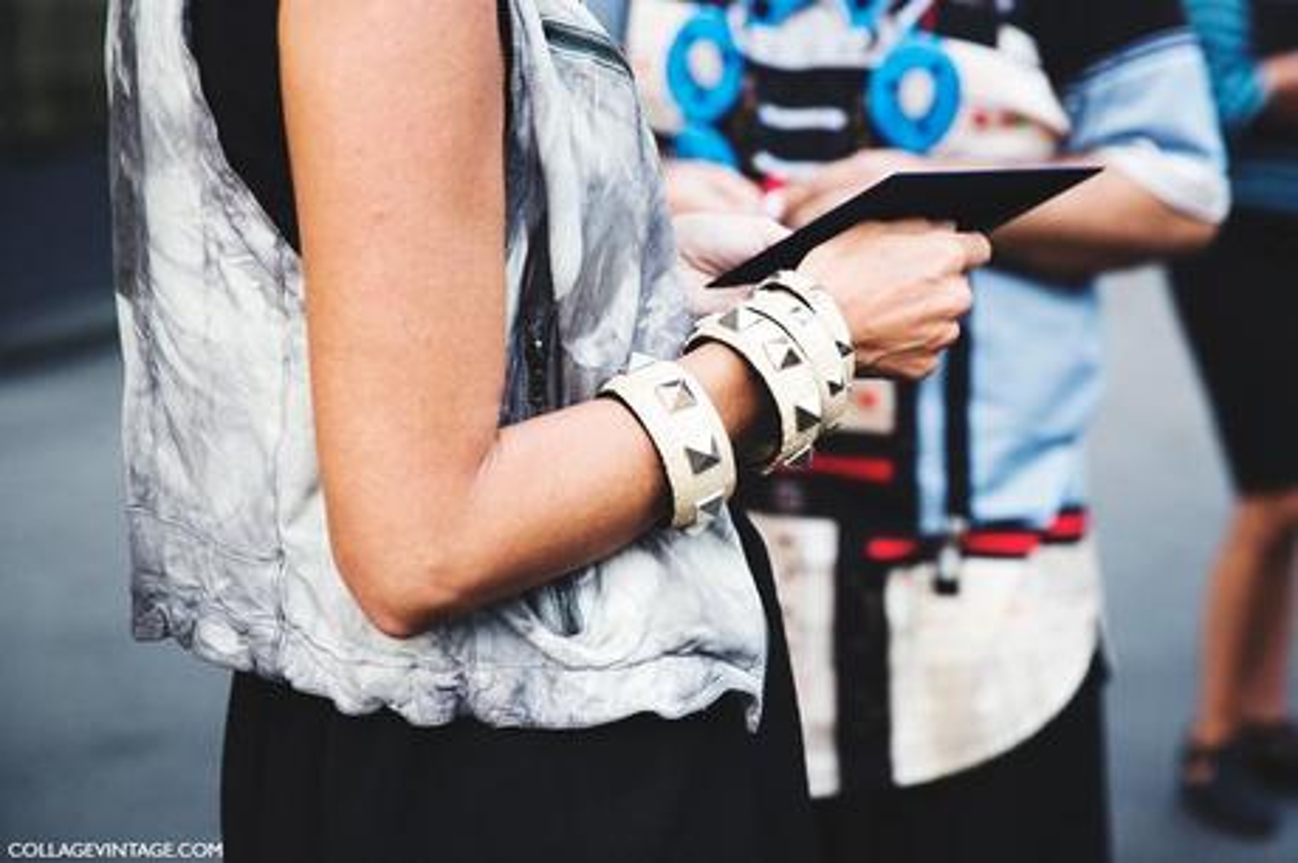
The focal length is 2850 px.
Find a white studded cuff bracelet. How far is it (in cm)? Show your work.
Pixel: (681, 438)
Opposite edges: (644, 359), (718, 514)
Span in pixels = sqrt((718 - 644)^2 + (514 - 359)^2) = 172 px
Actual span: about 8.6 cm
Depth = focal length * actual span / span in pixels = 2850 * 8.6 / 172 = 142.5 cm
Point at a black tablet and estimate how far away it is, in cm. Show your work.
Pixel: (921, 204)
Opposite edges: (709, 286), (1099, 167)
Span in pixels = sqrt((1099 - 709)^2 + (286 - 167)^2) = 408 px
Actual span: about 21.7 cm
Depth = focal length * actual span / span in pixels = 2850 * 21.7 / 408 = 151.6 cm
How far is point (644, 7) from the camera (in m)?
1.909
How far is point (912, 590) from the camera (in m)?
1.888
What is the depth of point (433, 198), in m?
1.325
